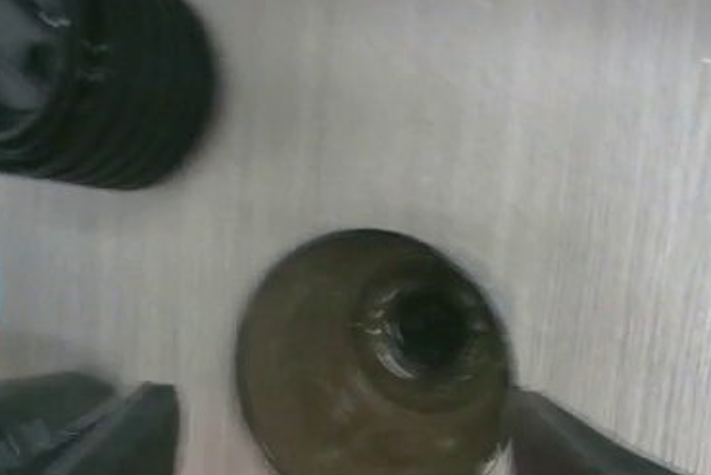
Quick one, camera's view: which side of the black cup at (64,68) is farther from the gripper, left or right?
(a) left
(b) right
a

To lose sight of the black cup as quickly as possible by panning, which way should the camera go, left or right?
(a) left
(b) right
b

